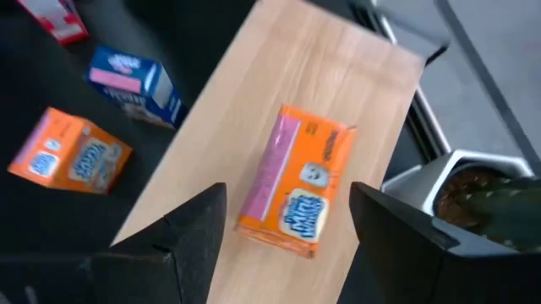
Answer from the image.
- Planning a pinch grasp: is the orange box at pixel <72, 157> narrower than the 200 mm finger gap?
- yes
